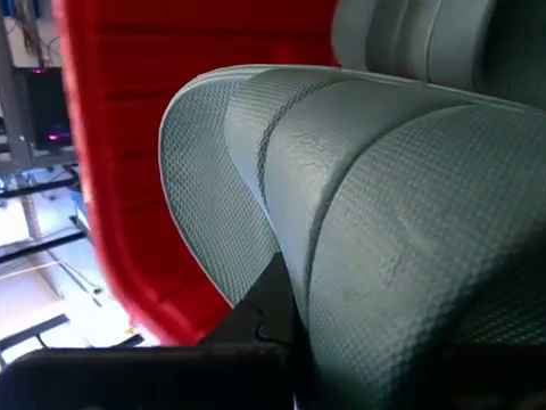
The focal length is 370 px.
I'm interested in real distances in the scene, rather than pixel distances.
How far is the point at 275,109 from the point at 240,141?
0.051 ft

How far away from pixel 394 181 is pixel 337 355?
3.2 cm

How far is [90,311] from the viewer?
12.450ft

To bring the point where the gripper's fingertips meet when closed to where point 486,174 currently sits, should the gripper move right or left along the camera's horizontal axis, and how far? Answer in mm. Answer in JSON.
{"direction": "right", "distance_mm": 25}

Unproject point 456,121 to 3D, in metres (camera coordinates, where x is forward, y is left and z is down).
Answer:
(0.072, -0.036, -0.016)

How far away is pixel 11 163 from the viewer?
2729 millimetres

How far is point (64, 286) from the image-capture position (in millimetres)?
3979

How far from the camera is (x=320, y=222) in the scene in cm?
7.2

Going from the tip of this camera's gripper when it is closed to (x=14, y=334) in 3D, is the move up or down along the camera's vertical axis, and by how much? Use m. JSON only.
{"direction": "down", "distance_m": 1.318}

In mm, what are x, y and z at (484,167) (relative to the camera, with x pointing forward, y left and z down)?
(62, -35, -6)

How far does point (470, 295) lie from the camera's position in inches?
2.05

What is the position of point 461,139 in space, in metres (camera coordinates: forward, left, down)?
(0.067, -0.035, -0.012)

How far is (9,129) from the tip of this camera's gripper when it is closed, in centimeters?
318.8

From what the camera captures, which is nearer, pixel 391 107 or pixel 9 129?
pixel 391 107

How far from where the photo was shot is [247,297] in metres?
0.076

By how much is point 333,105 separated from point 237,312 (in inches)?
2.04

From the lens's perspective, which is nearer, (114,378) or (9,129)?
(114,378)

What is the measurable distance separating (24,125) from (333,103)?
309.0 cm

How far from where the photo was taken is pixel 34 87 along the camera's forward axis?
8.011ft

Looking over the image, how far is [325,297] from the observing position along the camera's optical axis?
68 mm

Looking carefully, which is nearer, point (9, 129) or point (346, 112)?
point (346, 112)

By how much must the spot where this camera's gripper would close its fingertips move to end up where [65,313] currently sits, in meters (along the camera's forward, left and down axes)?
(3.876, 2.281, 1.170)

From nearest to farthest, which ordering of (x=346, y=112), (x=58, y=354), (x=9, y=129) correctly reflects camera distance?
(x=58, y=354) → (x=346, y=112) → (x=9, y=129)

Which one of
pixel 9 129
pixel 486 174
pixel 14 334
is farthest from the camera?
pixel 14 334

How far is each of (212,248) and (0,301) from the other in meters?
4.640

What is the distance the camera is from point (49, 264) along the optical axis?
3947mm

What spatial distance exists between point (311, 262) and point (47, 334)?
4.713m
